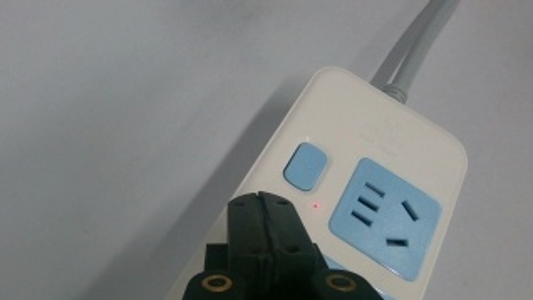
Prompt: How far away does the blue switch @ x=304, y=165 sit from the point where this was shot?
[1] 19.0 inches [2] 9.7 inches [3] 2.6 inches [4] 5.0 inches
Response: [4]

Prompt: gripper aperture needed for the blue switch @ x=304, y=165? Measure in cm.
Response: 1.2 centimetres

